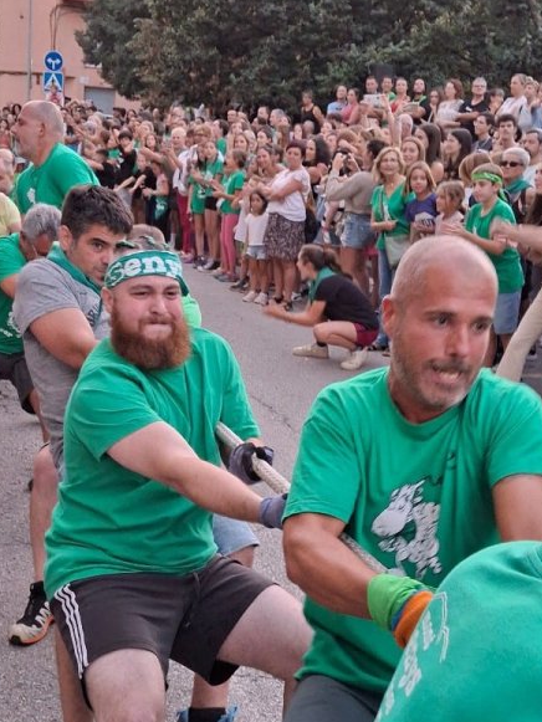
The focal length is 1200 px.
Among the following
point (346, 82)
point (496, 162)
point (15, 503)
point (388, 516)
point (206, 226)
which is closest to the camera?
point (388, 516)

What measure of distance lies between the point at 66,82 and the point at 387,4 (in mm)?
36812

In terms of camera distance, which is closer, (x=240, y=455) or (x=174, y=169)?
(x=240, y=455)

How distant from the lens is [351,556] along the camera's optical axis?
244 cm

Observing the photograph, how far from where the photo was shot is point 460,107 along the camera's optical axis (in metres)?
16.4

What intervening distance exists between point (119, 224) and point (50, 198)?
116 inches

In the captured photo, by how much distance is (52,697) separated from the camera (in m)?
4.14

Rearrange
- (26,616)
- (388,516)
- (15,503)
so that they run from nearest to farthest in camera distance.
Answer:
(388,516) < (26,616) < (15,503)

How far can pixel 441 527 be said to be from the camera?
2628 millimetres

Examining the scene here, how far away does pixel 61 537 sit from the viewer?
10.8 ft

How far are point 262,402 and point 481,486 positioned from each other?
633cm

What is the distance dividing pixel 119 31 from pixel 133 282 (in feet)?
113

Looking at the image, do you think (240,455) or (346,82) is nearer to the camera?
(240,455)

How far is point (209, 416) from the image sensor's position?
3.52 metres

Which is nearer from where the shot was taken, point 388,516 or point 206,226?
point 388,516

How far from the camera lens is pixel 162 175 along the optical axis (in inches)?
763

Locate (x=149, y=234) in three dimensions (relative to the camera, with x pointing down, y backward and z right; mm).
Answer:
(-606, -5817, -584)

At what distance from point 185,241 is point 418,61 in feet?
25.5

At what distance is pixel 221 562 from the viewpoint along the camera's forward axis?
3374 millimetres

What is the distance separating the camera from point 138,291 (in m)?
3.36

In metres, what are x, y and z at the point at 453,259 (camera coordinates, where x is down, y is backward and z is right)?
(-0.22, -2.66, 0.40)

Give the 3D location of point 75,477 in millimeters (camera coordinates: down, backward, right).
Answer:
(325, -3310, -544)

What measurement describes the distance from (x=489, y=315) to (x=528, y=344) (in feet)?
21.7
